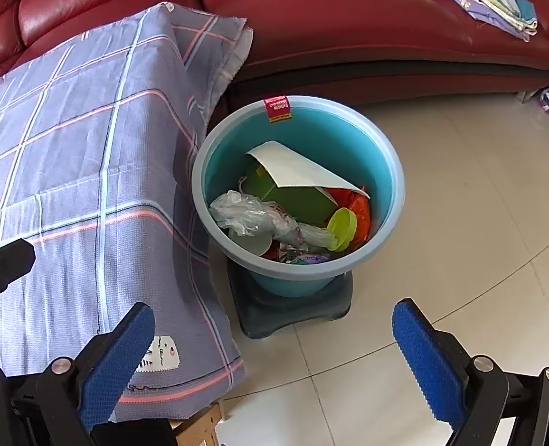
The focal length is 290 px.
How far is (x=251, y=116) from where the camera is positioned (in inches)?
14.03

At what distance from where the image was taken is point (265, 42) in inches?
20.12

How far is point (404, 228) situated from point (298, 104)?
20.78 inches

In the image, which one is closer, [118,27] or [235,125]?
[235,125]

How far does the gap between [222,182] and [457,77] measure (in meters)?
0.860

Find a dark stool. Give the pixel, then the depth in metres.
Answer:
[292,310], 0.558 metres

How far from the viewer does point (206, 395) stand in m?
0.223

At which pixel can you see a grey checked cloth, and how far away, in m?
(77, 144), 0.273 m

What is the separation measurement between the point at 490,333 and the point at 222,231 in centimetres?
77.1

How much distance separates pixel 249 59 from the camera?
0.526 metres

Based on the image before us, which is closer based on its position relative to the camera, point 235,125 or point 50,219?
point 50,219

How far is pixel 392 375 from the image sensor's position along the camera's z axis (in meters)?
0.581

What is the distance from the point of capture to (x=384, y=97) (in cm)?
76.1

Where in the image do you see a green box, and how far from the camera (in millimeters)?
[301,201], 367 millimeters

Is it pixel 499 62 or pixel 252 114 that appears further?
pixel 499 62

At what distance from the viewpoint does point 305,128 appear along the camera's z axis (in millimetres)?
389

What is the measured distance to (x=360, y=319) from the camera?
64.6 cm

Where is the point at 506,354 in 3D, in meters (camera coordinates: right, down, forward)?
(0.652, 0.370, 0.561)

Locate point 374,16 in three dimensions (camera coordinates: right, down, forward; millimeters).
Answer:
(240, -492, 539)

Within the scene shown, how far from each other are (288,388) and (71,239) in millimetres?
554

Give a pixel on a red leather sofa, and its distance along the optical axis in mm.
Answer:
[350, 11], 536 mm

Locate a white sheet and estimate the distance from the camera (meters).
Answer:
(301, 168), 0.338 meters

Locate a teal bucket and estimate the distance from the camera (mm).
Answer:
(372, 144), 339 mm
